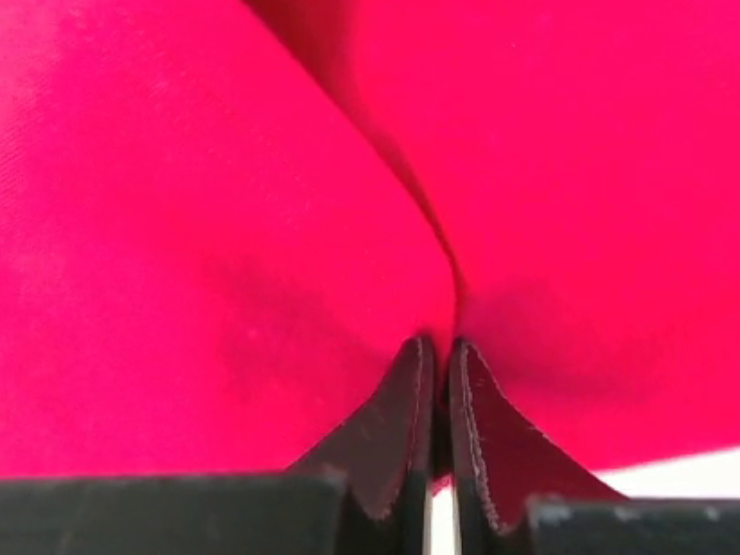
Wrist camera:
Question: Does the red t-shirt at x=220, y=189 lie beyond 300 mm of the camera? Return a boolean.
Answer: False

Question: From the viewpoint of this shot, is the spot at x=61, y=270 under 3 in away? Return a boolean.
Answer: False

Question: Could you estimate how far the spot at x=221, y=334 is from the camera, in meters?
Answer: 0.157 m.

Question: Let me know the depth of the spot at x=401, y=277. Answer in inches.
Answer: 5.7 in.

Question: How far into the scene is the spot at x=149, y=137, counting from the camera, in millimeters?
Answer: 142 mm.

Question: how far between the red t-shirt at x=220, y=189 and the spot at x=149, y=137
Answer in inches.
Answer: 0.6 in.

